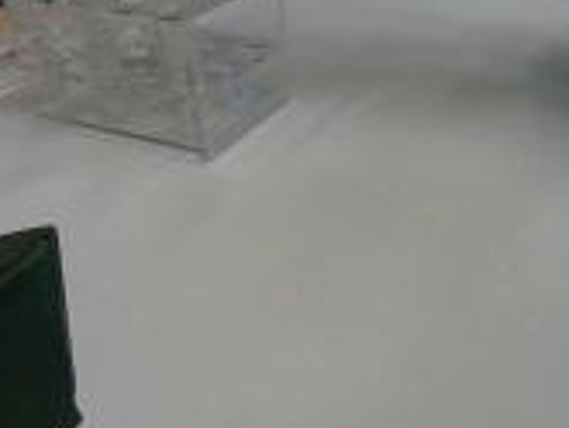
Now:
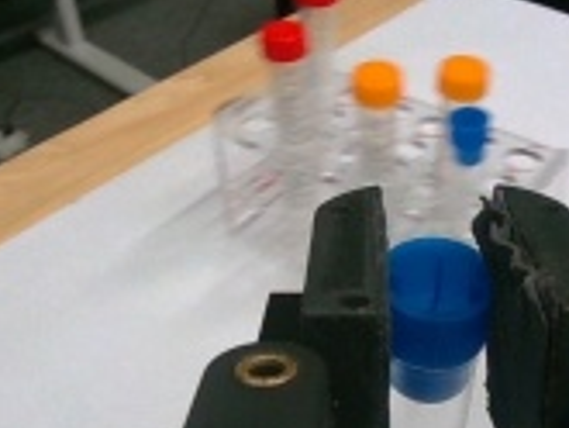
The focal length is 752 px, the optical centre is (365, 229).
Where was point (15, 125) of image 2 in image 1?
out of view
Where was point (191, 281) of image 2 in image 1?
out of view
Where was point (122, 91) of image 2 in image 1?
out of view
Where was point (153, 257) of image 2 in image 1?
out of view
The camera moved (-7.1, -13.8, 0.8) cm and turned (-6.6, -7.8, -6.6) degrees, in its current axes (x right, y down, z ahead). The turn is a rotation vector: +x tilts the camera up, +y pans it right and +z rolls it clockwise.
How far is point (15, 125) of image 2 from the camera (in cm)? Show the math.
Match in image 1: out of view, so can't triangulate
Depth ≈ 161.5 cm
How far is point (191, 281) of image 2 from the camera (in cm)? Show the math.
Match in image 1: out of view, so can't triangulate
Depth ≈ 38.6 cm
